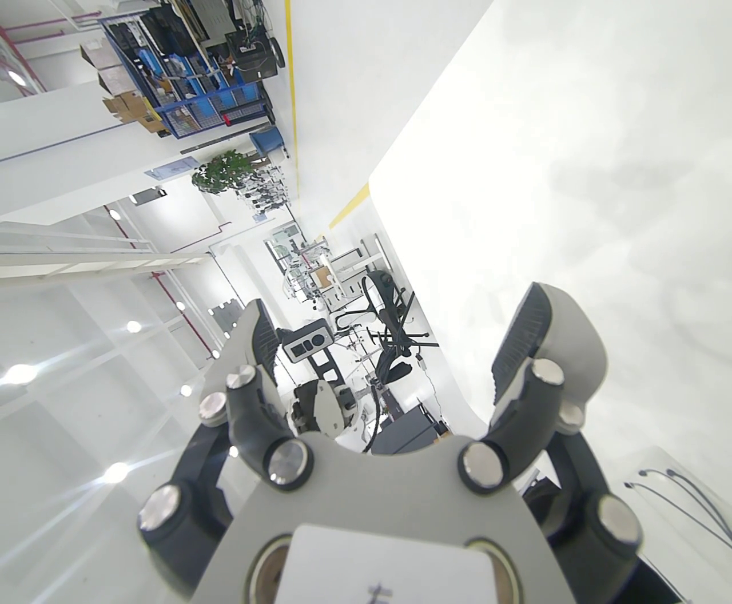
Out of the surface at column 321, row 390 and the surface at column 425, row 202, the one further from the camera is the surface at column 425, row 202.
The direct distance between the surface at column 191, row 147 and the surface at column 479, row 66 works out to 564 cm.
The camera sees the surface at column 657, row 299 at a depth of 16 cm.
